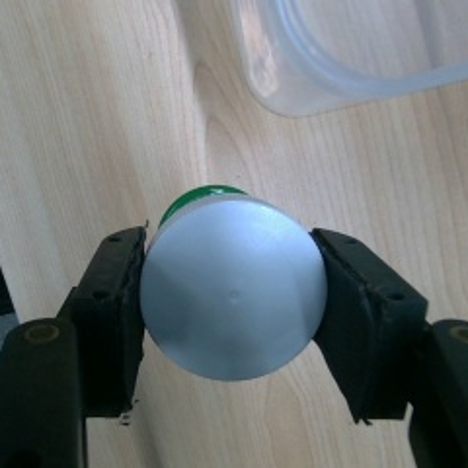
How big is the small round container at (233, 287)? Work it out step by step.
Real size: about 3.7 cm
Edges: (148, 249), (316, 328)
Size in the image = sqrt((316 - 148)^2 + (328 - 249)^2) = 186 px
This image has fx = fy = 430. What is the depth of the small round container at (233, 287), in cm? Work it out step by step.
Distance from the camera = focal length * real size / size in the image = 430 * 3.7 / 186 = 8.6 cm
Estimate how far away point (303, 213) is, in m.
0.234
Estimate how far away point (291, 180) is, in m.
0.231
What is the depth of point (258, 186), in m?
0.231
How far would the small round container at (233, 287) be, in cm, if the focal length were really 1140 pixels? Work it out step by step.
Distance from the camera = focal length * real size / size in the image = 1140 * 3.7 / 186 = 22.7 cm
